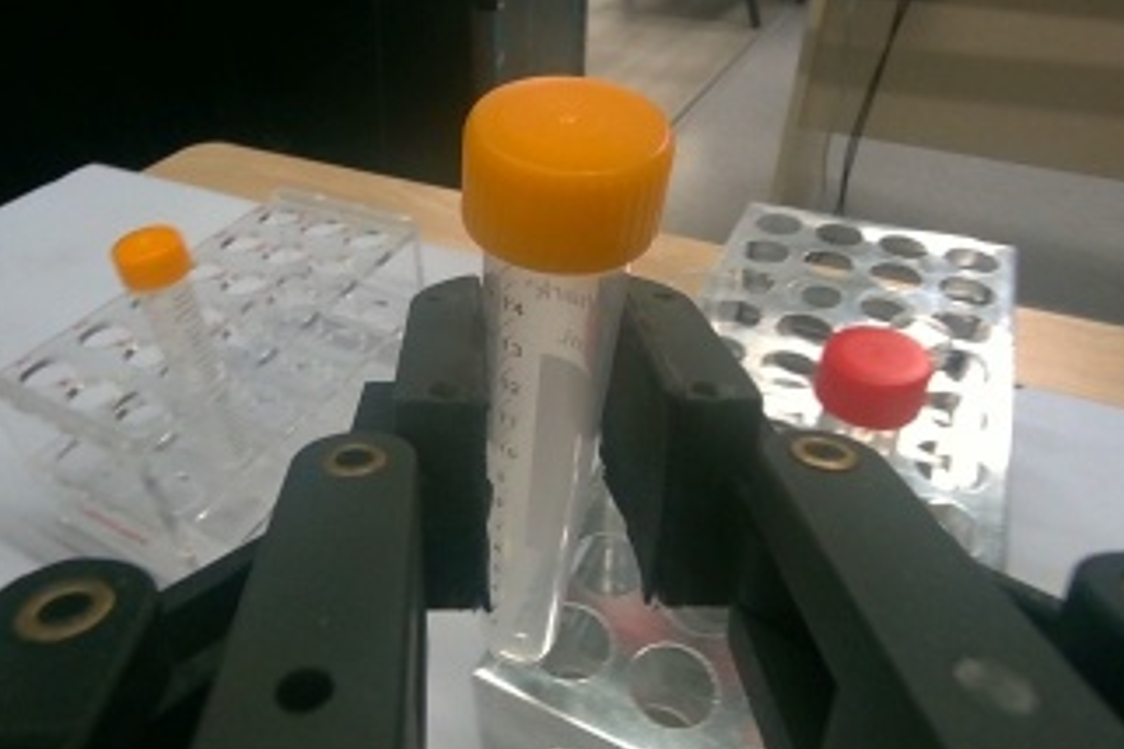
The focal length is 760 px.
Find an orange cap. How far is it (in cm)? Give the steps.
Position in the image: (569, 145)
Edges: (463, 175), (667, 175)
Apparent span = 667 − 463 = 204 px
True span ≈ 1.8 cm
Distance = focal length × true span ÷ apparent span = 760 × 1.8 ÷ 204 = 6.7 cm
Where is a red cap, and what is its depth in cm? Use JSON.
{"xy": [873, 372], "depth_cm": 14.5}
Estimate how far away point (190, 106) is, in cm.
138.3
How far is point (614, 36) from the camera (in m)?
3.067
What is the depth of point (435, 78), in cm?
146.9
